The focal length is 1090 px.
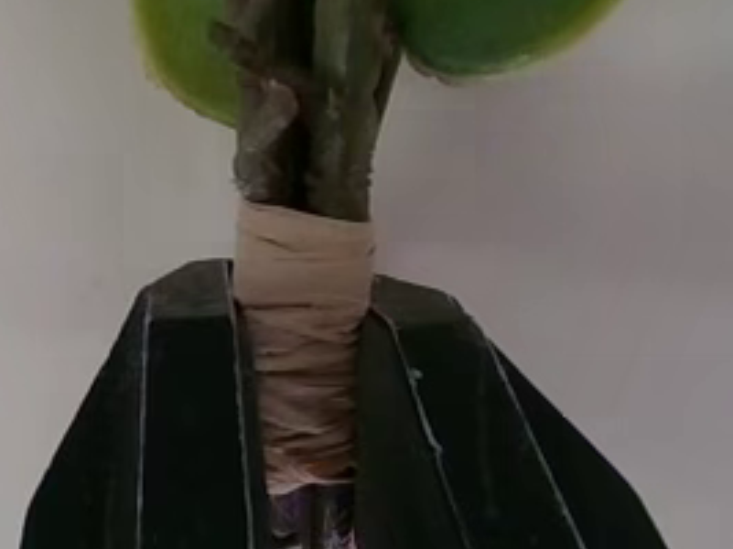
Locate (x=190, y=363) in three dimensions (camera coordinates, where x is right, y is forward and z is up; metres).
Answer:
(-0.013, 0.080, -0.007)

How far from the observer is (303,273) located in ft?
0.294

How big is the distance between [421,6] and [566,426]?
34 mm

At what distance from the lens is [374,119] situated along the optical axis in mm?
91

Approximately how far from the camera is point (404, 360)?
3.32 inches

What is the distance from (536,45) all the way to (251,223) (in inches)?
1.10

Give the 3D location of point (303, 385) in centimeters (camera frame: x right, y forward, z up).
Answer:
(-0.5, 9.2, -0.9)

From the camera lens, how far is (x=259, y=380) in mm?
91

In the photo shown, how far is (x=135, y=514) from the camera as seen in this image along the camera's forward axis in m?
0.066

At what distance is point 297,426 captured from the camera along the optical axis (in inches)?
3.63

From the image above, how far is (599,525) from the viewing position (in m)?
0.072

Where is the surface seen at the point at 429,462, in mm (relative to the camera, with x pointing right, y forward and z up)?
(4, 74, -12)

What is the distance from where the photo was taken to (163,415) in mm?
74

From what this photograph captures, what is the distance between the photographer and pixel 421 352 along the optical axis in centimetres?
8.5

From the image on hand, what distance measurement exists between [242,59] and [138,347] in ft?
0.081
